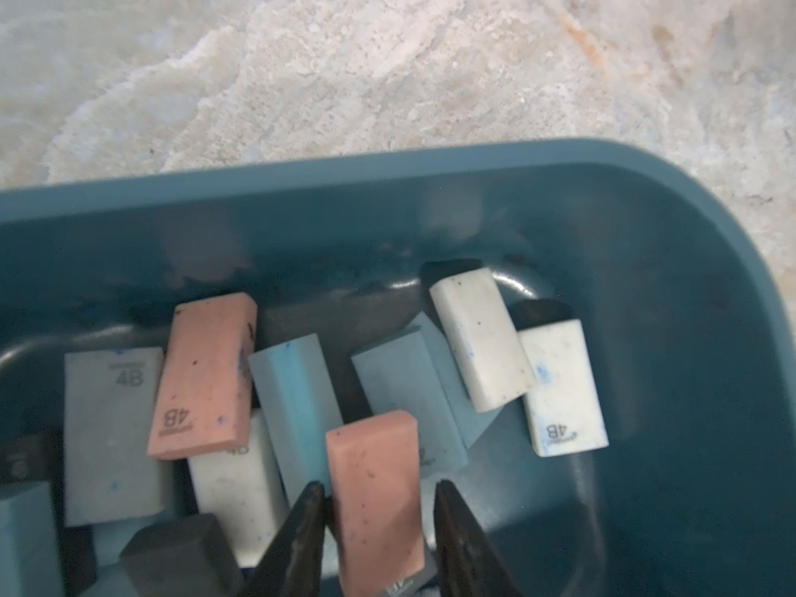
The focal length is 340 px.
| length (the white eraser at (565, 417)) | 4.5 centimeters |
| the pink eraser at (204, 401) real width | 2.5 centimeters |
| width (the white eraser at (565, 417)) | 2.5 centimeters |
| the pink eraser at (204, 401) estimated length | 4.4 centimeters |
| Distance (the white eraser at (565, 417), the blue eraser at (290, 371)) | 9.9 centimeters |
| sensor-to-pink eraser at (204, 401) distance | 9.2 centimeters |
